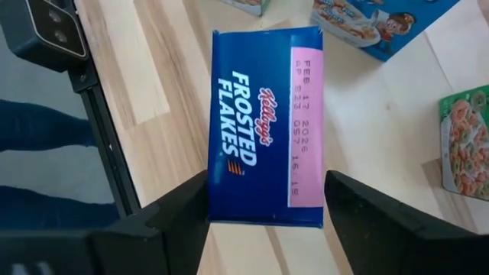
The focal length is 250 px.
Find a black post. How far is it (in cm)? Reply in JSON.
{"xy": [107, 137], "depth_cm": 22.8}
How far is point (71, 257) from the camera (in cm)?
3.5
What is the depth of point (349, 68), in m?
0.20
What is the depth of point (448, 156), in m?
0.18
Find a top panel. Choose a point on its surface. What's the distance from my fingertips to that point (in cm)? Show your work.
Where the fingertips would meet: pixel (270, 180), depth ≈ 10.9 cm
Top panel: pixel (228, 206), depth ≈ 8.4 cm
Ahead = object depth - fingertip depth = 8.4 - 10.9 = -2.5 cm
Right of the fingertips ≈ -1.6 cm
Down from the fingertips ≈ 0.5 cm
Total distance = √(ahead² + right² + down²) = √((-2.5)² + (-1.6)² + 0.5²) = 3.0 cm
